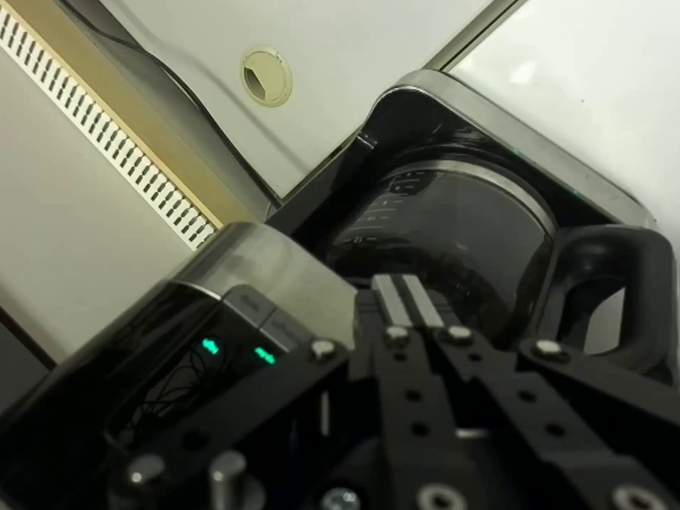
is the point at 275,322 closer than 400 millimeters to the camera Yes.
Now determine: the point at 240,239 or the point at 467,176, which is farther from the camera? point at 467,176
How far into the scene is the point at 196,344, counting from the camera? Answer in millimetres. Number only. 164
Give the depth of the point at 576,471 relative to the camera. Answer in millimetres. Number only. 79
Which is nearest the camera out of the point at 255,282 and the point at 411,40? point at 255,282
